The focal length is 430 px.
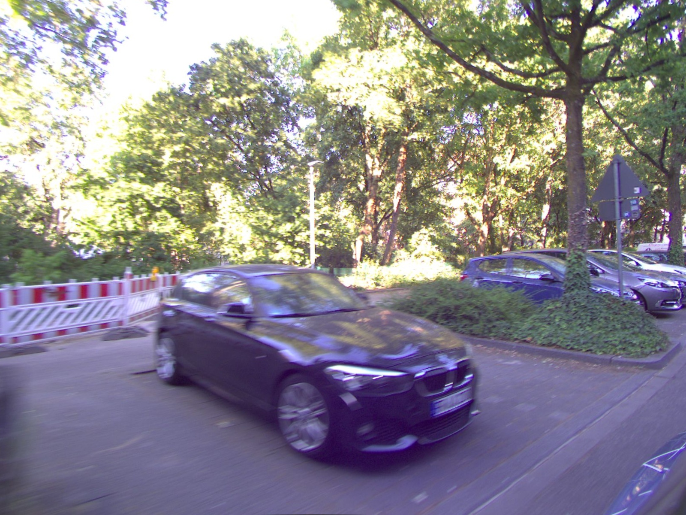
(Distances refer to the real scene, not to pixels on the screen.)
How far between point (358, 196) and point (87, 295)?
19.2 meters

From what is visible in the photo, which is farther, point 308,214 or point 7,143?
point 7,143

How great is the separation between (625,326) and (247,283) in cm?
581

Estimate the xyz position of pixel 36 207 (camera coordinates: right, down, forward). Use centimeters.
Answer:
(-3045, -483, 4026)

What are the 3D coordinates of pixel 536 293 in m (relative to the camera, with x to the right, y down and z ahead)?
(4.09, 0.73, 9.37)

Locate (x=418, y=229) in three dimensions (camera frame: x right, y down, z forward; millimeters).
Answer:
(4212, -1526, 24433)

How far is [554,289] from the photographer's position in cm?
910

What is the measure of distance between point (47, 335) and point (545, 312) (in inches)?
337

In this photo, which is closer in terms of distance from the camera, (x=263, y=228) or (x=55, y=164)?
(x=263, y=228)

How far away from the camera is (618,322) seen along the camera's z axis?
267 inches

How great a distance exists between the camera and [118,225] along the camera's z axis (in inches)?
506

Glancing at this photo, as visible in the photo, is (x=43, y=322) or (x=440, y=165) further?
(x=440, y=165)

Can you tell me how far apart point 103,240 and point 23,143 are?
2949 centimetres

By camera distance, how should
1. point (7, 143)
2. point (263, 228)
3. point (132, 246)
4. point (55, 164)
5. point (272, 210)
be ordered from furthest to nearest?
point (7, 143) → point (55, 164) → point (272, 210) → point (263, 228) → point (132, 246)

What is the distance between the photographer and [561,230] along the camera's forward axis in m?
41.1

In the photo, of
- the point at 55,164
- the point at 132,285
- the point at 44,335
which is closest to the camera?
the point at 44,335

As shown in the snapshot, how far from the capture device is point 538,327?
7.17 metres

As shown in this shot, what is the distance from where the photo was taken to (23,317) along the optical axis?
945 cm

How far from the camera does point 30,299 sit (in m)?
6.79

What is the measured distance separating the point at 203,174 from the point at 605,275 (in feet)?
47.2

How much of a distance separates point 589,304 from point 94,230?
14922mm

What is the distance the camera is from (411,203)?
76.3 ft

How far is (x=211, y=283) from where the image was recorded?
4.71m
